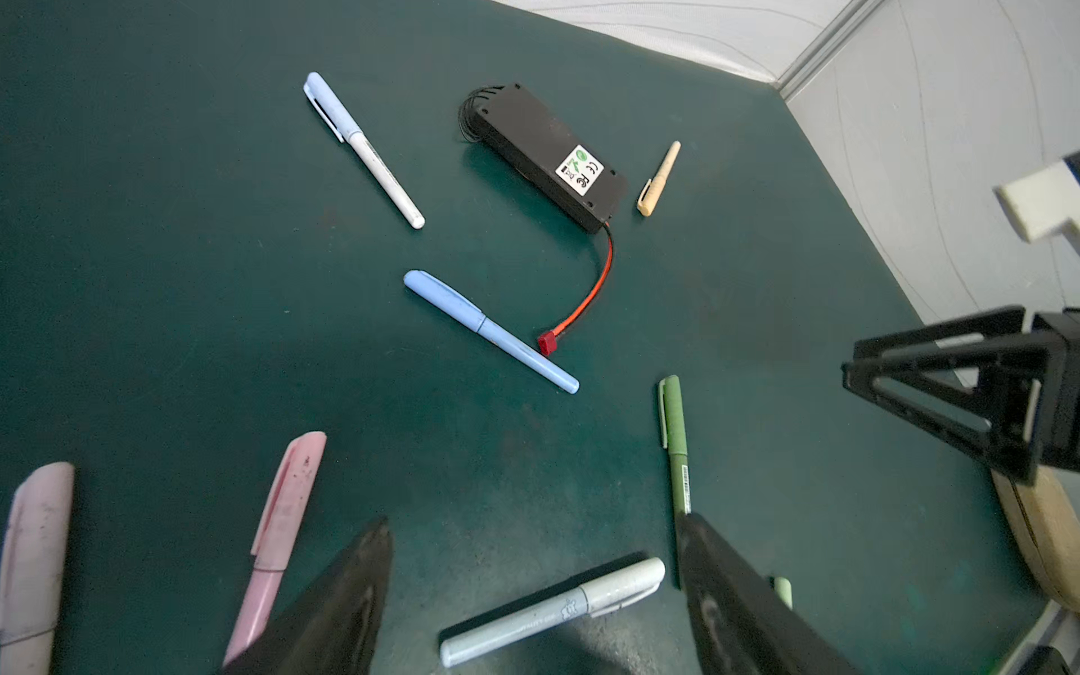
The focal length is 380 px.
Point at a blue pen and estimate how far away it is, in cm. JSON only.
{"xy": [422, 282], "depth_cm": 25.2}
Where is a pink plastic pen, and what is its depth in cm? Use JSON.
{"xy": [279, 526], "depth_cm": 17.6}
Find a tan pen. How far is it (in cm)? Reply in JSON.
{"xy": [650, 193], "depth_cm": 38.8}
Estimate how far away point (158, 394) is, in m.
0.187
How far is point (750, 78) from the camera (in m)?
0.642
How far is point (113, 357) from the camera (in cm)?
18.6
